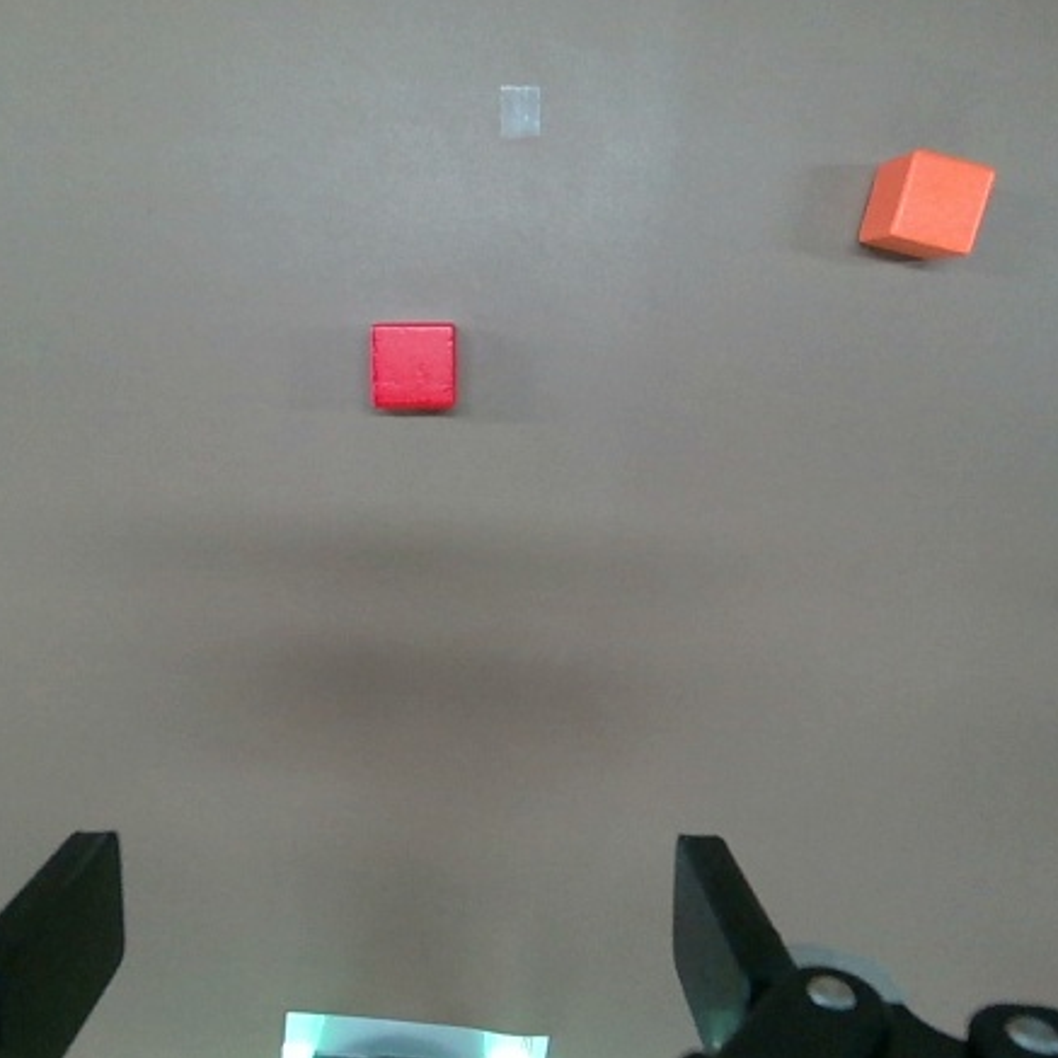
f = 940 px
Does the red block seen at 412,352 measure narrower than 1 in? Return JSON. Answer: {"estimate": false}
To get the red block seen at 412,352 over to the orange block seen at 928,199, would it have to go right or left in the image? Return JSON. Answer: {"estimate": "right"}
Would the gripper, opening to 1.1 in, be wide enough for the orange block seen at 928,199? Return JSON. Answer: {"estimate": false}
